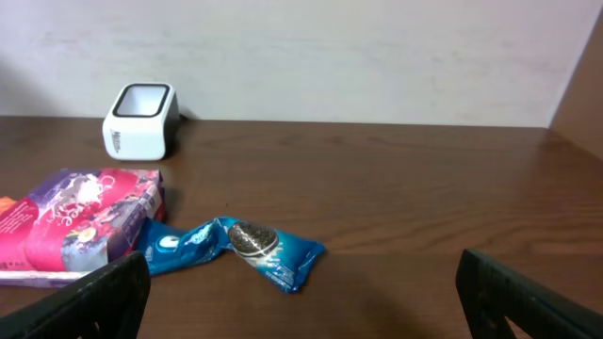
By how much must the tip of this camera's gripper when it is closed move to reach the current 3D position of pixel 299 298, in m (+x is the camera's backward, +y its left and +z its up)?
(-0.173, -0.001, -0.079)

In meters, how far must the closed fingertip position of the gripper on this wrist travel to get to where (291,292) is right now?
0.19

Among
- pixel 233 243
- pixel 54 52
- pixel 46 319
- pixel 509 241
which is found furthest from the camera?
pixel 54 52

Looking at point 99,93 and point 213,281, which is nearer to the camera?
point 213,281

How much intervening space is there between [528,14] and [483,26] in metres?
0.07

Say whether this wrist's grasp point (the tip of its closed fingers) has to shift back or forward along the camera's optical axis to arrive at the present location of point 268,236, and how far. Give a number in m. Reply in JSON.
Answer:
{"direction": "forward", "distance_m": 0.183}

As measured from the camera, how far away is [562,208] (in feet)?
1.25

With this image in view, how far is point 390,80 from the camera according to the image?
0.56 metres

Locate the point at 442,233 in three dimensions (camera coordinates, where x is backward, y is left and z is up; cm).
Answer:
(-34.0, -16.0, -7.2)

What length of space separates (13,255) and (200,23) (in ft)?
1.37

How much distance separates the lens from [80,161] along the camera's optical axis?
456 mm

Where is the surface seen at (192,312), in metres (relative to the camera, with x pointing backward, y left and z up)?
(-0.255, 0.089, -0.121)

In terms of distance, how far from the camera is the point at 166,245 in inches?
10.88

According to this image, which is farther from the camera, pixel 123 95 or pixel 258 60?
pixel 258 60

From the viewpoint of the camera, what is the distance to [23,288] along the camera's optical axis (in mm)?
270

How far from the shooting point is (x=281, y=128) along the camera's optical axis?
1.864 feet

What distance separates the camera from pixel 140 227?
11.24 inches

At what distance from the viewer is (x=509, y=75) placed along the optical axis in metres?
0.56

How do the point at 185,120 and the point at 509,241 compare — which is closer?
the point at 509,241

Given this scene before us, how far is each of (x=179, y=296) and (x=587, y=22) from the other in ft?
2.41

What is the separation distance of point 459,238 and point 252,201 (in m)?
0.24

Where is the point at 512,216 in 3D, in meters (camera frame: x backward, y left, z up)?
(-0.366, -0.258, -0.058)

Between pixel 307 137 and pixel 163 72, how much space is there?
0.29m

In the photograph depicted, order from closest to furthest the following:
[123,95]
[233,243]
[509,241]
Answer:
1. [233,243]
2. [509,241]
3. [123,95]

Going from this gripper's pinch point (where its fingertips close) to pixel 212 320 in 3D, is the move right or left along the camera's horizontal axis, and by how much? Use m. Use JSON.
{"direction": "left", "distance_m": 0.070}

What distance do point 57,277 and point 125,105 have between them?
293 mm

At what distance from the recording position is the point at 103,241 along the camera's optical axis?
0.25 meters
